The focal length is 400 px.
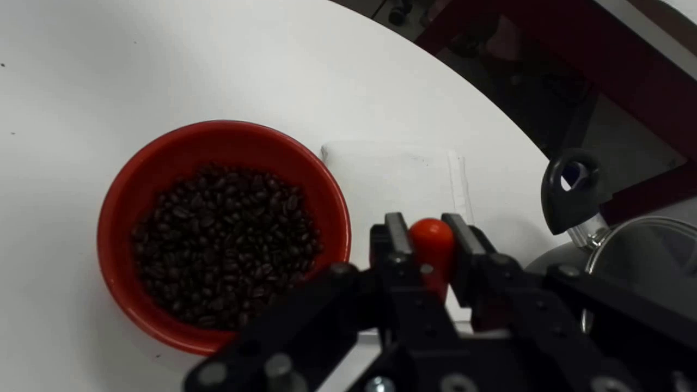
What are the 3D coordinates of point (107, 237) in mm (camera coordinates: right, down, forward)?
(-141, 23, 235)

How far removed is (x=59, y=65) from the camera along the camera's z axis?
0.323 m

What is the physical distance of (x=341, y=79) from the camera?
407mm

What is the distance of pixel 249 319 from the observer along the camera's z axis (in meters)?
0.266

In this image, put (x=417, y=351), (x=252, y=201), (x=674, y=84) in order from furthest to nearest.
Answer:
(x=674, y=84) → (x=252, y=201) → (x=417, y=351)

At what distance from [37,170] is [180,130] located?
0.115m

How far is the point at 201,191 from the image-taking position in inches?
11.61

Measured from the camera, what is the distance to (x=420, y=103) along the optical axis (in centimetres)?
42.9

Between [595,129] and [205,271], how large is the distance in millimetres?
1742

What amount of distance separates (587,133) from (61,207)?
5.794ft

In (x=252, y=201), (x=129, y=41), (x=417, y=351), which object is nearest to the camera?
(x=417, y=351)

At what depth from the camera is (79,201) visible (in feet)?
0.950

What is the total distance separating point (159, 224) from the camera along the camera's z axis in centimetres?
27.3

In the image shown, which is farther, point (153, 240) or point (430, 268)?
point (153, 240)

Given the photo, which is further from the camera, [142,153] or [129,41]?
[129,41]

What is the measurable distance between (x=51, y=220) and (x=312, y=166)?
18.6 cm

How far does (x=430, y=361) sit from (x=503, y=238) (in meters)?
0.345

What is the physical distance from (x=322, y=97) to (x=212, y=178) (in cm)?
14.6

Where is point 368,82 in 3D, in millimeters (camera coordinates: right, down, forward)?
(22, -120, 417)

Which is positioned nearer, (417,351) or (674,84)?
(417,351)

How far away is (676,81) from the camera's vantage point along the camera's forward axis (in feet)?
2.351

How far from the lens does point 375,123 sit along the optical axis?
399mm

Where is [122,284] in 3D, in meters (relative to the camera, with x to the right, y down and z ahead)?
(-0.129, 0.050, 0.229)
